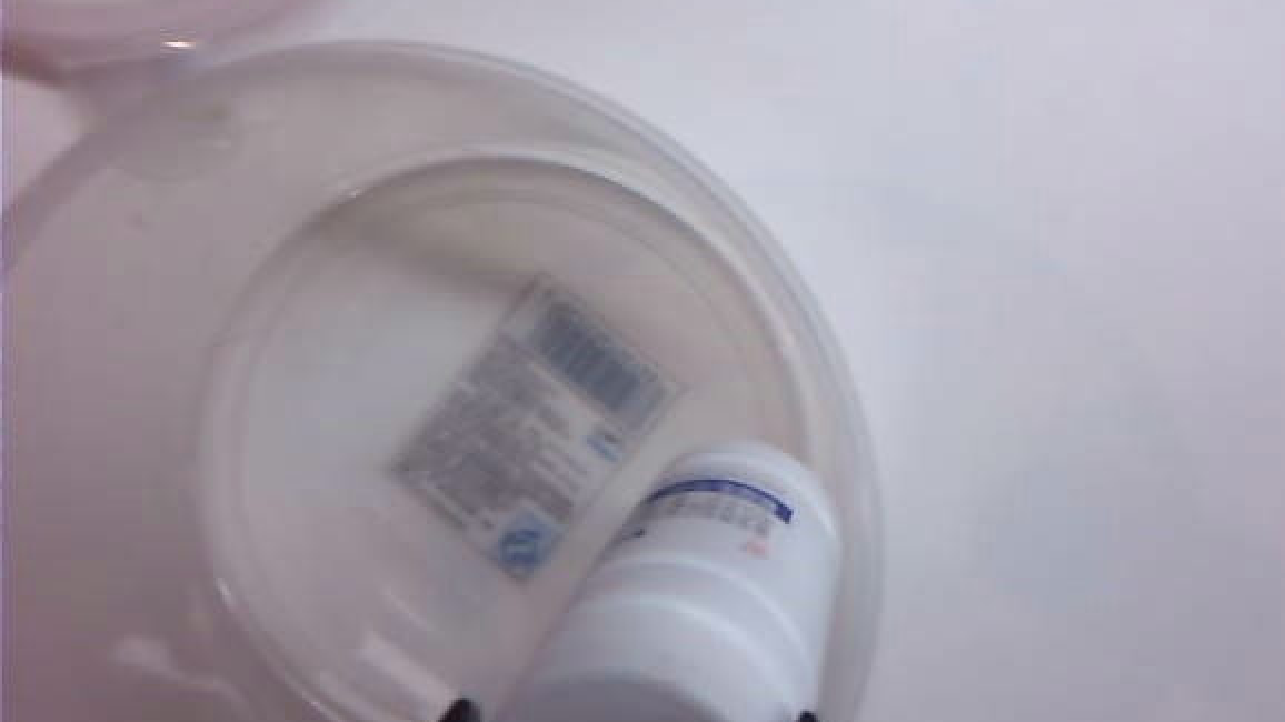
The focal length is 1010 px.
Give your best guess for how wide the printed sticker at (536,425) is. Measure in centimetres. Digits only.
5.7

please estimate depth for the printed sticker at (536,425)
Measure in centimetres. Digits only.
23.1

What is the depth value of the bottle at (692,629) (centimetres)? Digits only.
10.8

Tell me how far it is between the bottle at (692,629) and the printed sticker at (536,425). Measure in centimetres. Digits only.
13.0

